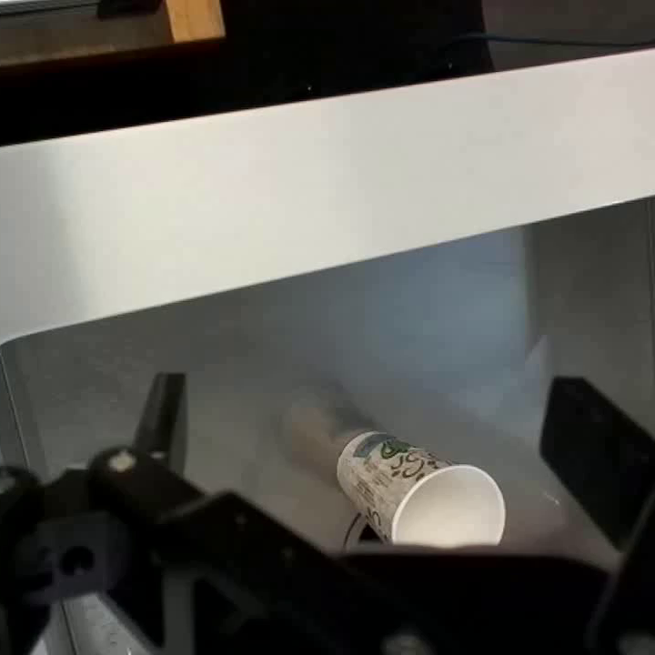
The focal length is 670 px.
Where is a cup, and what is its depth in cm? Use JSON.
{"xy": [411, 487], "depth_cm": 43.9}
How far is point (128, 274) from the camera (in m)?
0.321
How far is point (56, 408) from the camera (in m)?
0.473
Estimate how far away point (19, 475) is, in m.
0.110
